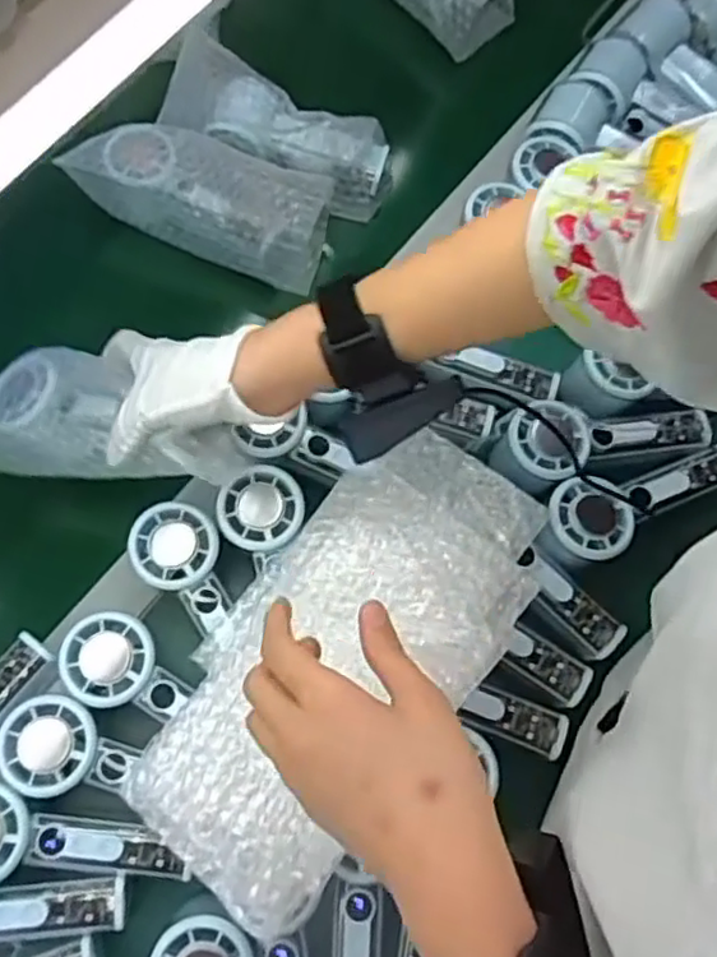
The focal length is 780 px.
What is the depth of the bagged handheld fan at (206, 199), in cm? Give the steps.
Endpoints: (55, 157), (319, 263)
Real size ≈ 23.0 cm
Size in the image = √((319 − 55)² + (263 − 157)²) = 284 px
Depth = focal length × real size ÷ size in the image = 780 × 23.0 ÷ 284 = 63.2 cm
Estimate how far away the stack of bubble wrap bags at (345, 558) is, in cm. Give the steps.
Endpoints: (493, 470), (194, 876)
Real size ≈ 30.8 cm
Size in the image = √((493 − 194)² + (876 − 470)²) = 504 px
Depth = focal length × real size ÷ size in the image = 780 × 30.8 ÷ 504 = 47.7 cm
